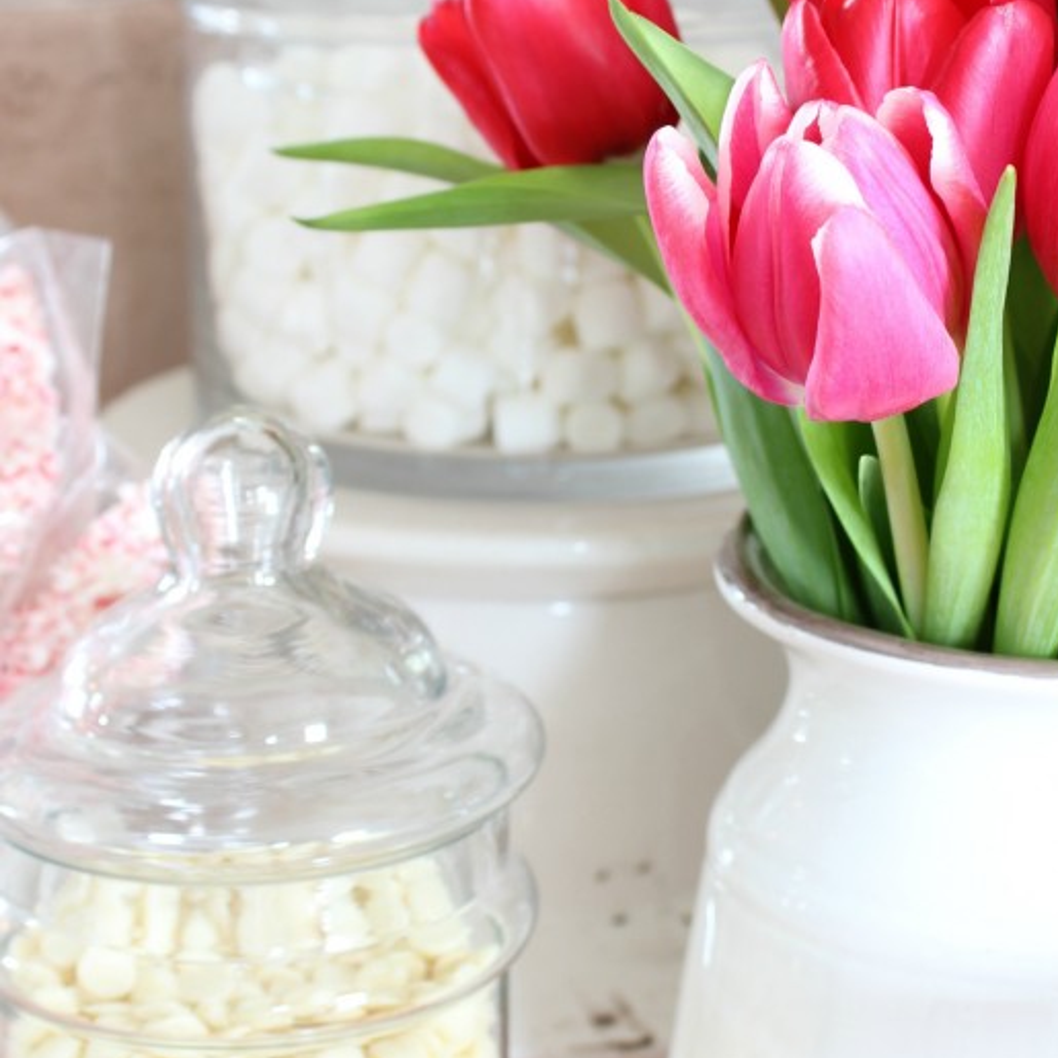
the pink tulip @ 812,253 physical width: 55mm
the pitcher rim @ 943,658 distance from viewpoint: 721mm
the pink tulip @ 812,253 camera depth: 654mm
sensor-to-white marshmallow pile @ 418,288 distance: 905mm
